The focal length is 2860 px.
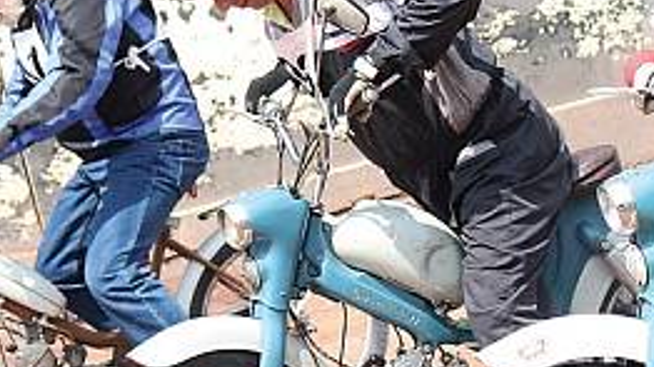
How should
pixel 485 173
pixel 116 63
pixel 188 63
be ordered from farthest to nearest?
pixel 188 63
pixel 116 63
pixel 485 173

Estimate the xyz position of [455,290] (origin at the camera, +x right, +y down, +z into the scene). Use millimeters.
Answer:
(332, 277, 7392)

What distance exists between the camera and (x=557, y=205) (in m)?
7.28

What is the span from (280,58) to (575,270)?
3.09 ft

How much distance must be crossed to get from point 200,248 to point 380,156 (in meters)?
3.10

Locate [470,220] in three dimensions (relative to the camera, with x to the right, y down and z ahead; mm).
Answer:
(366, 95, 7301)

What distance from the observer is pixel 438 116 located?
728 centimetres

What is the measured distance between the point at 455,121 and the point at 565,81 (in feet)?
25.5

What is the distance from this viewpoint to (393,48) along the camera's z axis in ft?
22.8

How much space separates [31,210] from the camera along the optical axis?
1412cm

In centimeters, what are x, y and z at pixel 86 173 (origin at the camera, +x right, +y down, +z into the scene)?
(-81, -3, 967)

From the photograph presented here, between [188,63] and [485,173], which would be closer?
[485,173]

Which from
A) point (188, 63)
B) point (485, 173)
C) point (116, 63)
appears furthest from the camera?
point (188, 63)

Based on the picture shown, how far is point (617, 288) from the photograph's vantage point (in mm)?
7512

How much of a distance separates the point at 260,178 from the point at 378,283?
23.0ft

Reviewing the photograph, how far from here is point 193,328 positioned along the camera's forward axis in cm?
727

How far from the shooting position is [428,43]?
697 centimetres

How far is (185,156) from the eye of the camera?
9.60 metres

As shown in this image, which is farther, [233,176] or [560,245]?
[233,176]

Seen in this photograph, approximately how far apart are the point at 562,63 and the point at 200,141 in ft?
18.3

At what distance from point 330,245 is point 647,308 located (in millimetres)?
1359

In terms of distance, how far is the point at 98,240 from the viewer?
952 centimetres
